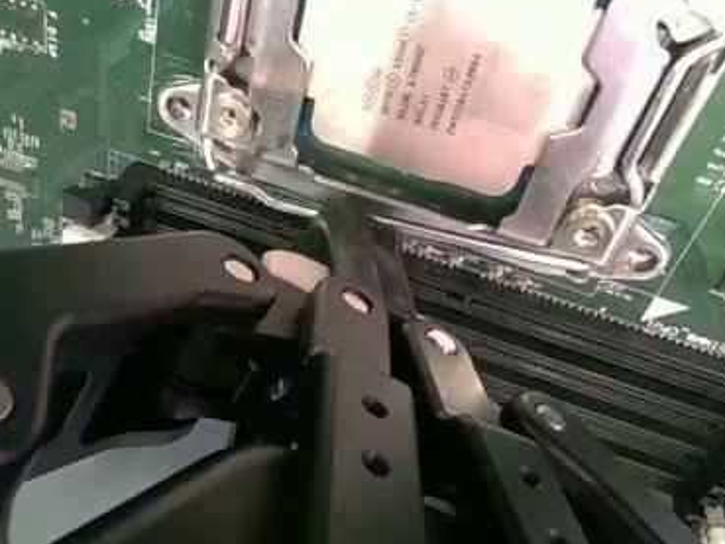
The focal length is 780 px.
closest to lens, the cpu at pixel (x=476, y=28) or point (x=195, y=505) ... point (x=195, y=505)
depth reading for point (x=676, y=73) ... 12.8 cm
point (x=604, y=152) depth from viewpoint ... 13.7 cm
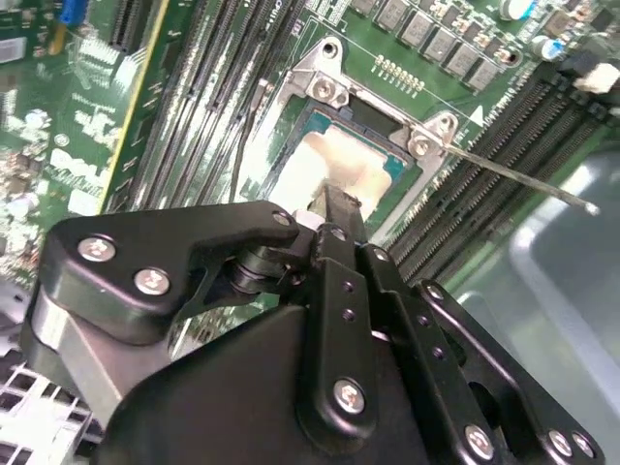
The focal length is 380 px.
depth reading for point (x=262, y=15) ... 13.8 cm
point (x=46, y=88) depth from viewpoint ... 15.4 cm
